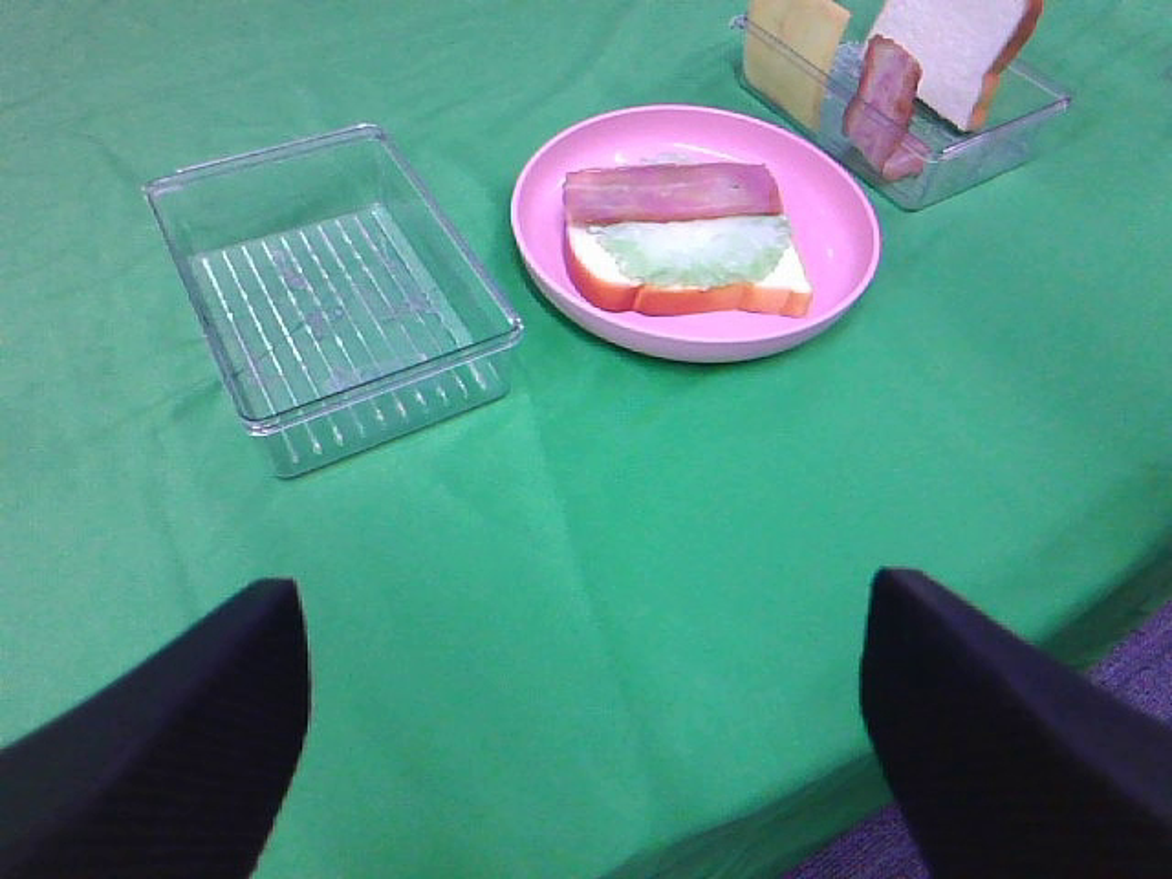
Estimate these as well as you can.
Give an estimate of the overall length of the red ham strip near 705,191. 5.0 inches or so.
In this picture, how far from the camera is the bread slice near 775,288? It's about 19.4 inches away.
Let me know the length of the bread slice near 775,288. I'd say 5.1 inches.
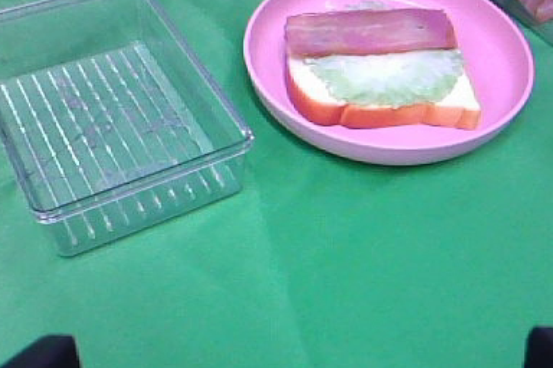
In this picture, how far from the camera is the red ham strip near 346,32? It's about 20.9 inches away.
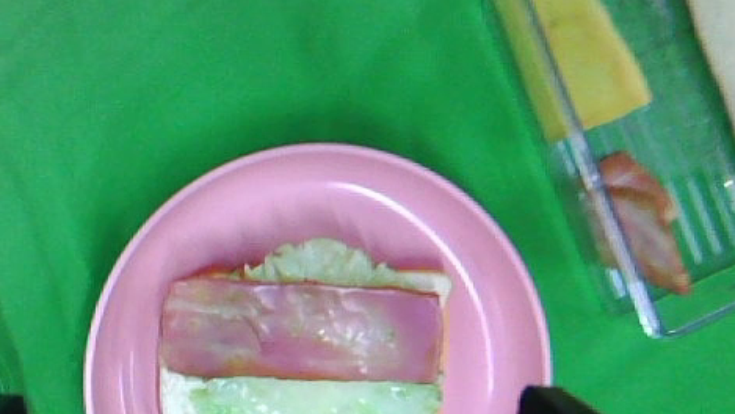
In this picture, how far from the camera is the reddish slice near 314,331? It's about 13.7 inches away.
